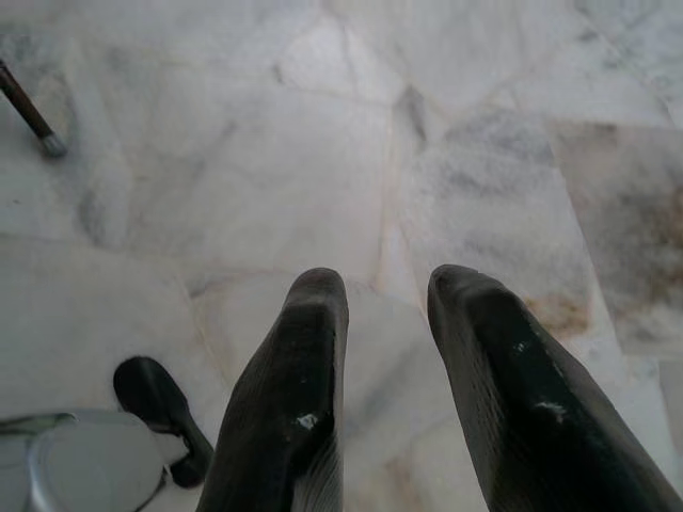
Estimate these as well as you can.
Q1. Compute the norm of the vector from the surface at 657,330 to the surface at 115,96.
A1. 98.1 cm

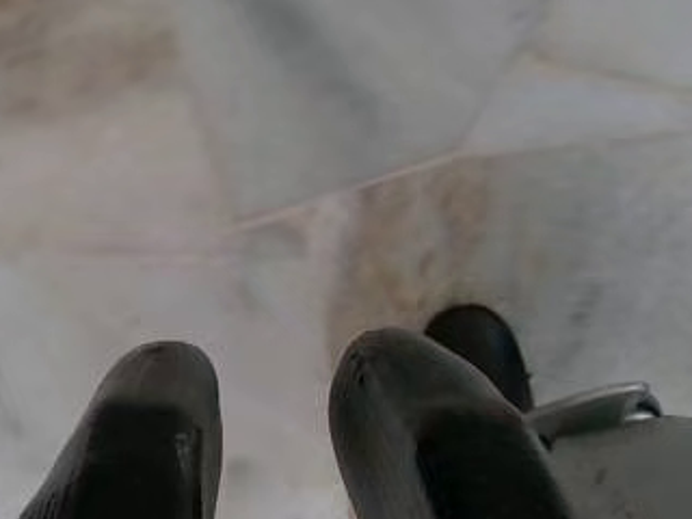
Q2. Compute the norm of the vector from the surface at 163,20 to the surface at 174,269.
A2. 18.9 cm

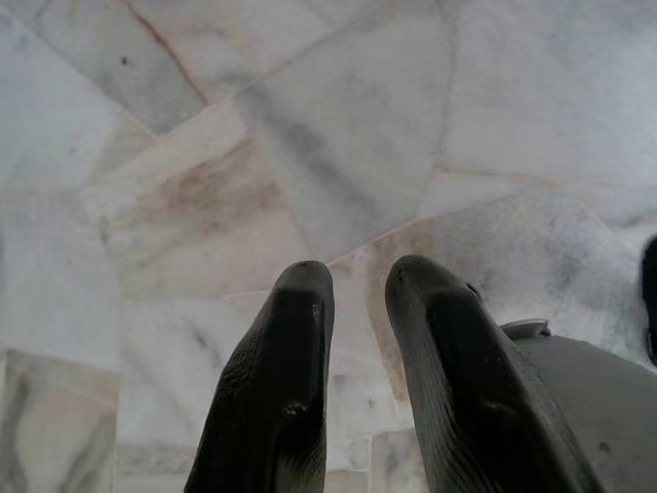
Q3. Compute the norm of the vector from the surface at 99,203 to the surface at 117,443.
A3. 47.6 cm

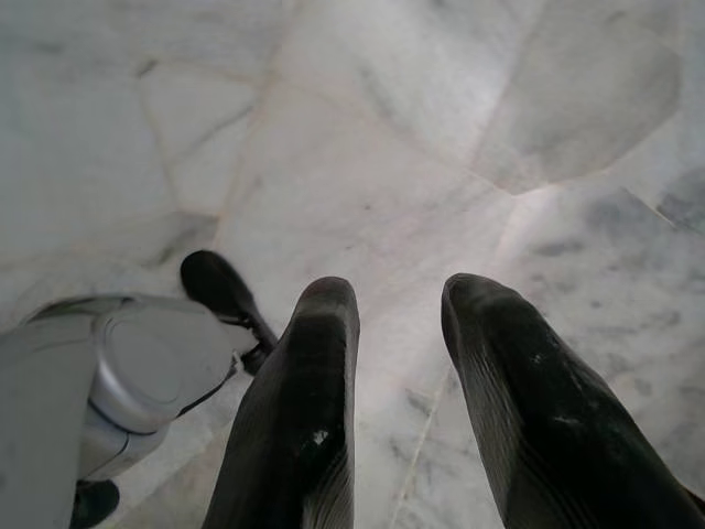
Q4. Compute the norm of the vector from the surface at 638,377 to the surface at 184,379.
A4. 66.1 cm

